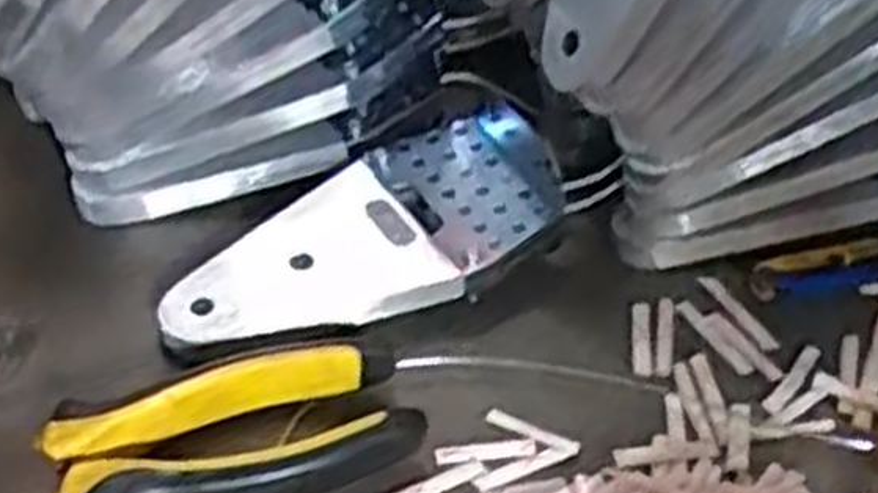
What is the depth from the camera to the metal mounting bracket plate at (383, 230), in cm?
43.1
